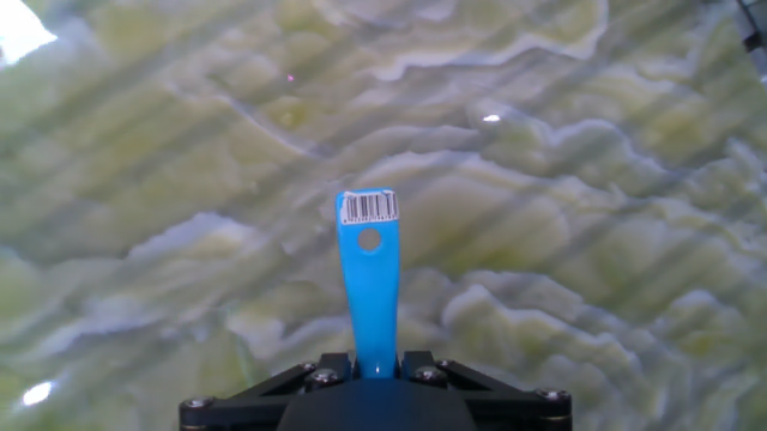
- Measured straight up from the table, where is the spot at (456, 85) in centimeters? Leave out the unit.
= 0.0
